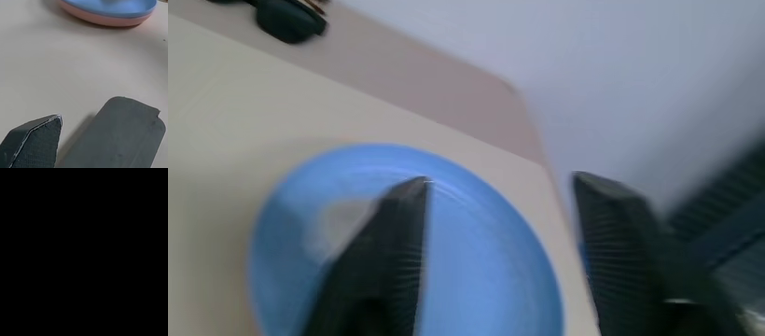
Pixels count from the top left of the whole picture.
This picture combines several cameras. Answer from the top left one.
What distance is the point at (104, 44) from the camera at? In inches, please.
~14.3 inches.

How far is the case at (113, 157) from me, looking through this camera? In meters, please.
~0.164 meters.

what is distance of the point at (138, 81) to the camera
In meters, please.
~0.297 meters.

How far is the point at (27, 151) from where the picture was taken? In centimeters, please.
~7.2 centimeters.

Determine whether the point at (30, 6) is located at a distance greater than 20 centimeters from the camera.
Yes.

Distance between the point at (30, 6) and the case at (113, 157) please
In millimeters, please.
~343 millimeters.

